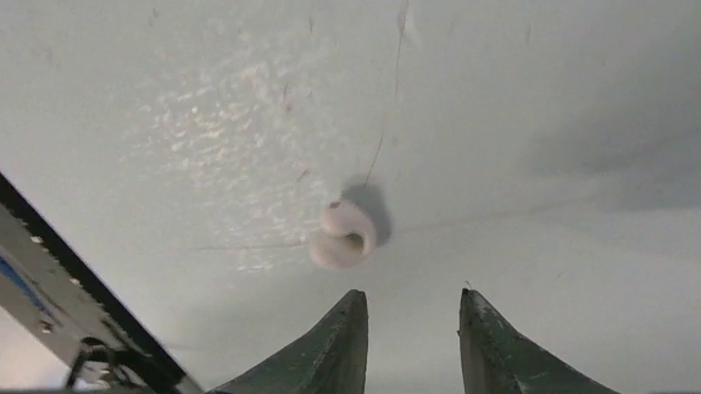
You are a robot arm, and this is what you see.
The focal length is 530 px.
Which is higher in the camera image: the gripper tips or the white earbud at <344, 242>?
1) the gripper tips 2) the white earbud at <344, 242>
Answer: 2
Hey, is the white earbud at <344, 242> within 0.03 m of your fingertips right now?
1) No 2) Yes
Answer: 1
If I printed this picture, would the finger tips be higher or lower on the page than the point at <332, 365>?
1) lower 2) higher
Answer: 2
